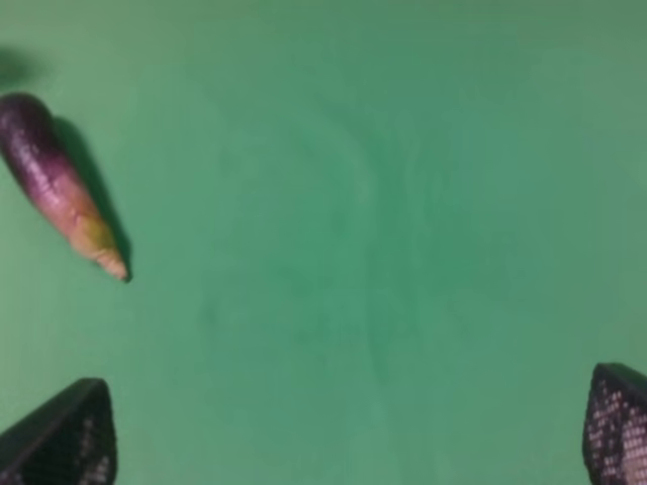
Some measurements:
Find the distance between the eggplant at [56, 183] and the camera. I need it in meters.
0.402 m
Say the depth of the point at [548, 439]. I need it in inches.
13.6 in
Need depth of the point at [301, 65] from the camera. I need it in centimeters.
50.5 cm
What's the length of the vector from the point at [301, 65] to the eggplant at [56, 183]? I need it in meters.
0.215 m
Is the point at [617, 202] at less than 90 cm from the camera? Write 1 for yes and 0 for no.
1
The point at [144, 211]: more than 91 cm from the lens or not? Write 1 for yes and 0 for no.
0
